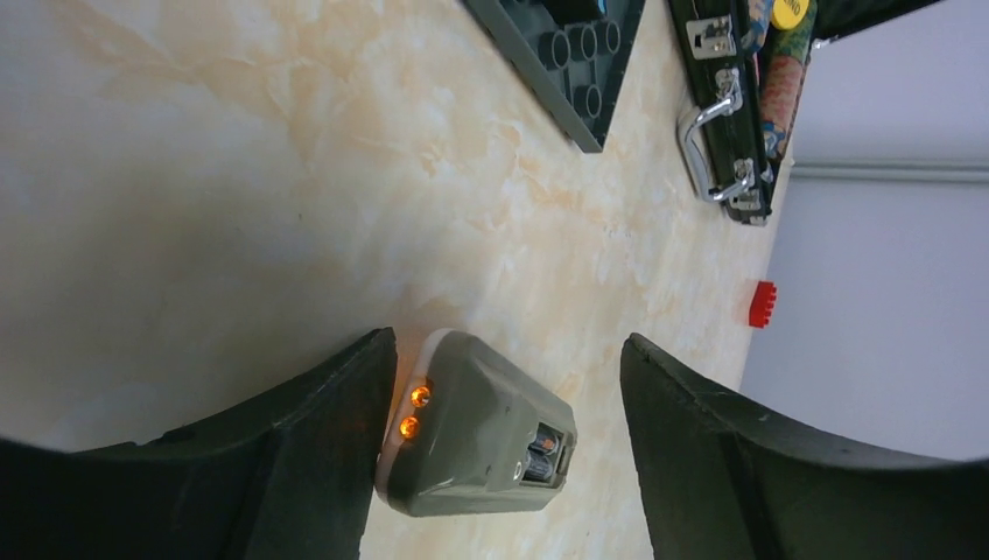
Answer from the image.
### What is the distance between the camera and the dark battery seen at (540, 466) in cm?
19.3 cm

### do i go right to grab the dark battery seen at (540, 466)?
yes

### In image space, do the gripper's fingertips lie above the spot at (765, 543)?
yes

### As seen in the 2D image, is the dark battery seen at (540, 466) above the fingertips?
no

